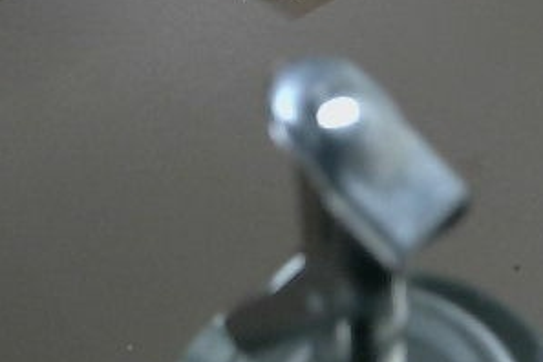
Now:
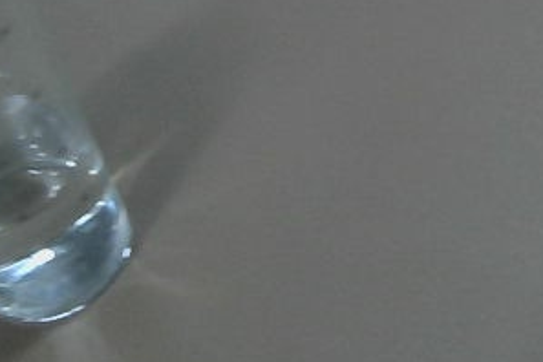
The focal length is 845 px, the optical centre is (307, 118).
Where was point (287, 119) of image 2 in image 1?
out of view
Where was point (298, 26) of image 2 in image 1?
out of view
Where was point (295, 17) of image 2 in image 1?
out of view
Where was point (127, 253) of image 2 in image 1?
out of view
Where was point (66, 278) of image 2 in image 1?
out of view
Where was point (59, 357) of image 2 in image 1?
out of view
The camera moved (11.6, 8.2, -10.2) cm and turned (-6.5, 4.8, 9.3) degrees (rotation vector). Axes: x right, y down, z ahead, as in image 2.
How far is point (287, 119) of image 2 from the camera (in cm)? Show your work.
In image 1: out of view, so can't triangulate
Estimated depth ~ 34.9 cm
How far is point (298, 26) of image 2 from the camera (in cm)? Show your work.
In image 1: out of view, so can't triangulate
Estimated depth ~ 38.4 cm
